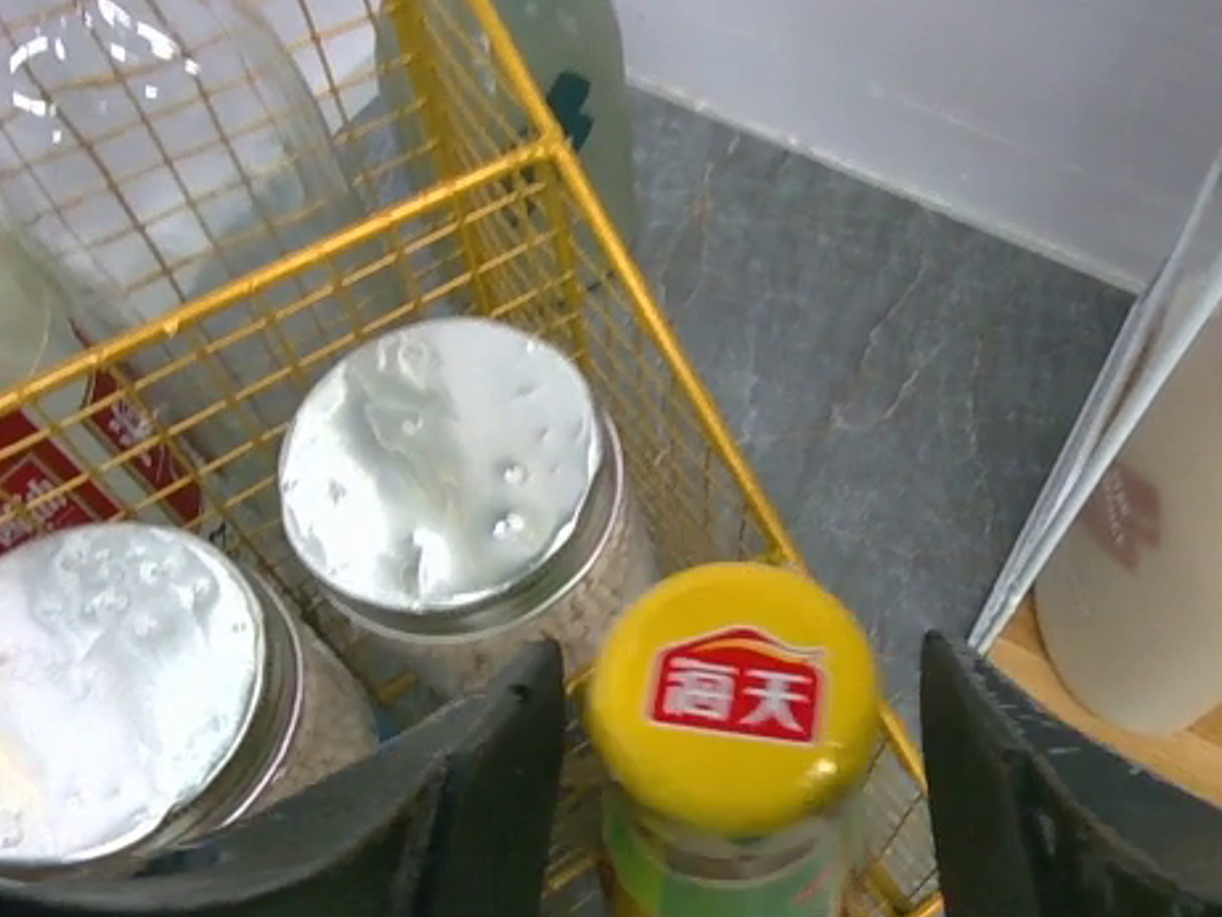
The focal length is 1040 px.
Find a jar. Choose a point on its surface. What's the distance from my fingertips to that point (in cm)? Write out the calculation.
Where the fingertips would meet: pixel (739, 668), depth ≈ 14.9 cm
Jar: pixel (735, 687), depth ≈ 12.2 cm
Forward = object depth - fingertip depth = 12.2 - 14.9 = -2.7 cm
Right of the fingertips ≈ 0.0 cm
Down from the fingertips ≈ -0.1 cm
Straight-line distance = √(forward² + right² + down²) = √((-2.7)² + 0.0² + (-0.1)²) = 2.7 cm
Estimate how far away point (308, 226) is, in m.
0.188
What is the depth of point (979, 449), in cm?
40.4
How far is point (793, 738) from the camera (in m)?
0.118
